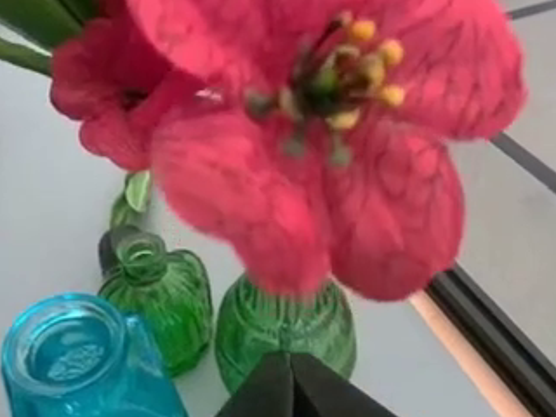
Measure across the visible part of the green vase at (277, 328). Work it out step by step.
Physical size: about 6.7 cm
Edges: (217, 336), (351, 319)
Apparent size = sqrt((351 - 217)^2 + (336 - 319)^2) = 135 px
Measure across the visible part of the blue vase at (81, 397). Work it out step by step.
Physical size: about 6.2 cm
Edges: (10, 412), (168, 379)
Apparent size = sqrt((168 - 10)^2 + (412 - 379)^2) = 161 px
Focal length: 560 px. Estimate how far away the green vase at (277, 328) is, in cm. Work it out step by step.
Distance from the camera = focal length * physical size / apparent size = 560 * 6.7 / 135 = 27.8 cm
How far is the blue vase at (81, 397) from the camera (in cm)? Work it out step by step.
Distance from the camera = focal length * physical size / apparent size = 560 * 6.2 / 161 = 21.6 cm
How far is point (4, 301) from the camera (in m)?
0.388
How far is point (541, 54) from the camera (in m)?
2.376
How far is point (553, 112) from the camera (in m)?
2.108
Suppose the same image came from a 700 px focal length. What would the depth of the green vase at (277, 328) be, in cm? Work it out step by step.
Distance from the camera = focal length * physical size / apparent size = 700 * 6.7 / 135 = 34.7 cm
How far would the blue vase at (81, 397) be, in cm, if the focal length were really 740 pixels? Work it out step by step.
Distance from the camera = focal length * physical size / apparent size = 740 * 6.2 / 161 = 28.5 cm
